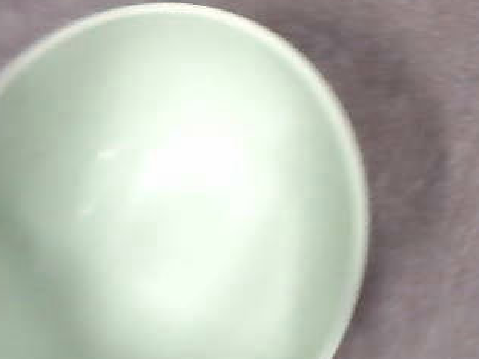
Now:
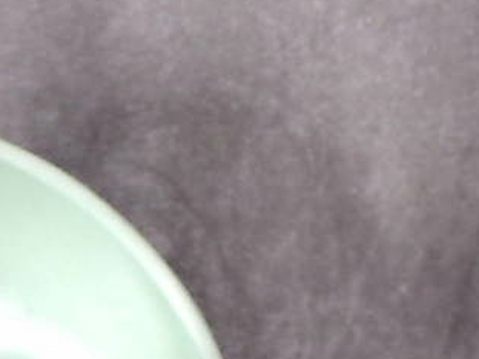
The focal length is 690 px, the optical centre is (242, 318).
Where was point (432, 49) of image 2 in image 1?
[449, 1]
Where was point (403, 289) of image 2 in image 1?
[418, 183]
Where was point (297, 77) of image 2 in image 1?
[343, 20]
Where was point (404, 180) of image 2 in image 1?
[423, 100]
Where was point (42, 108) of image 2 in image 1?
hidden
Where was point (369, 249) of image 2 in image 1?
[394, 152]
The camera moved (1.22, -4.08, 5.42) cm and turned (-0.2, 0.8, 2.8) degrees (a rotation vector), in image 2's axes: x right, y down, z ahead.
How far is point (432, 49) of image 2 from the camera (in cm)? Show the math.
In image 1: (449, 1)
Lens distortion: small
Corrected for the turn = (449, 1) rotated by (0.2, -0.8, -2.8) degrees = (423, -10)
Disparity in y = -10 - 49 = -59 px
Pixels from centre = -10 - 318 = -328 px
Depth = (focal length * move down - pixels from centre * move ahead) / disparity = (690 * (-4.08) - (-328) * 5.42) / (-59) = (-2815.2 - (-1777.76)) / (-59) = -1037.44 / (-59) = 17.6 cm
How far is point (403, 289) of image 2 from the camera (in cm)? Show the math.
In image 1: (418, 183)
Lens distortion: small
Corrected for the turn = (418, 183) rotated by (0.2, -0.8, -2.8) degrees = (401, 173)
Disparity in y = 173 - 289 = -116 px
Pixels from centre = 173 - 318 = -145 px
Depth = (focal length * move down - pixels from centre * move ahead) / disparity = (690 * (-4.08) - (-145) * 5.42) / (-116) = (-2815.2 - (-785.9)) / (-116) = -2029.3 / (-116) = 17.5 cm
